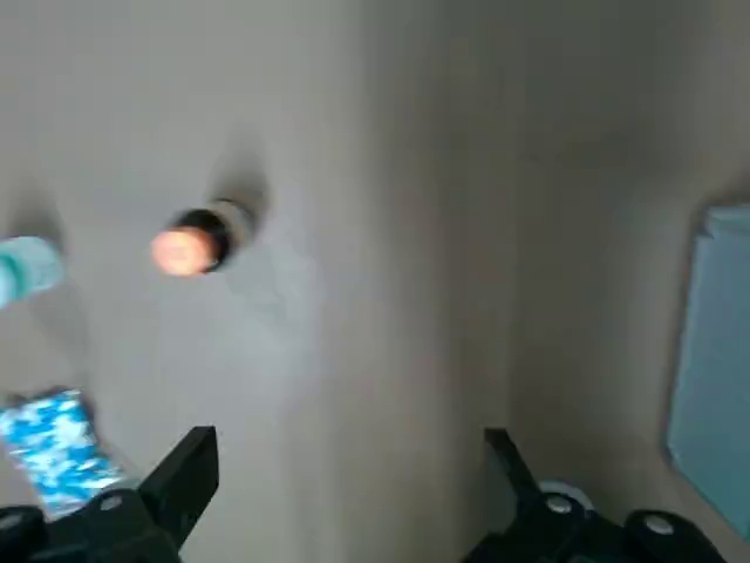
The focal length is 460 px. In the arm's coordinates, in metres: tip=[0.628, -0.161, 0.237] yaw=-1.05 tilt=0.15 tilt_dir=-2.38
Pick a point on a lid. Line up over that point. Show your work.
Lid: at (183, 251)
Where the gripper would land: (361, 271)
Gap right in the image ≈ -0.108 m
Gap up in the image ≈ 0.037 m
Image right, in the arm's axes = (cos(yaw), sin(yaw)) = (cos(-1.05), sin(-1.05)) = (0.498, -0.867)
Image up, in the arm's axes = (-sin(yaw), cos(yaw)) = (0.867, 0.498)
Move = gap right × image right + gap up × image up = -0.108 × (0.498, -0.867) + 0.037 × (0.867, 0.498) = (-0.022, 0.112) m
Goal = tip + move = (0.628, -0.161) + (-0.022, 0.112) = (0.606, -0.049) m
Distance to move = √((-0.022)² + 0.112²) = 0.114 m
Lined up already (within 0.02 m)? 0.114 ≥ 0.02, so no
